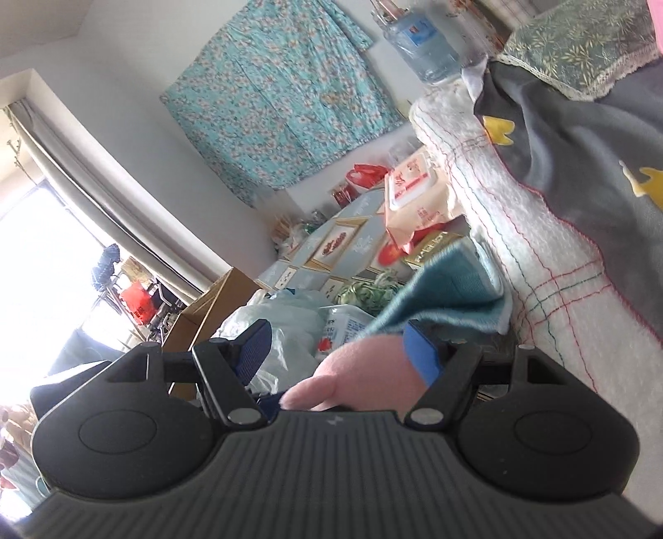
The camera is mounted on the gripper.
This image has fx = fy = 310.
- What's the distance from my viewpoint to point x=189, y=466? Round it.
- 4cm
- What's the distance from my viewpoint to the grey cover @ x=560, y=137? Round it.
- 22cm
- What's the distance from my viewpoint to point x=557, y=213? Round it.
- 18cm
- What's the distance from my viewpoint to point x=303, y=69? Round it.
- 146cm
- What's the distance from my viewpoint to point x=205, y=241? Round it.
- 160cm
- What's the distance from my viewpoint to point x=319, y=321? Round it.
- 33cm
